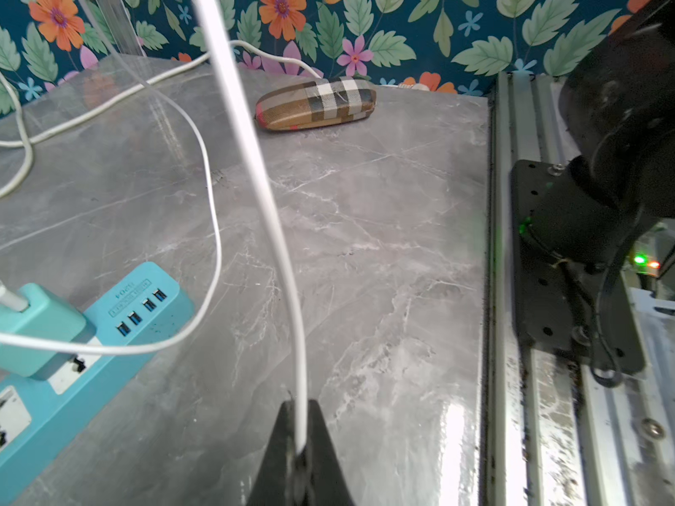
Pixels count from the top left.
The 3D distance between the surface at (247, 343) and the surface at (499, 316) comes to 19.6 cm.
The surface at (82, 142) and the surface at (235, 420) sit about 42.2 cm from each other.
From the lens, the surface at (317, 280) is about 24.9 cm away.
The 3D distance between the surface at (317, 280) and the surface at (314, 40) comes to 45.0 cm.
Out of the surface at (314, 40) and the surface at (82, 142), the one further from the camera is the surface at (314, 40).
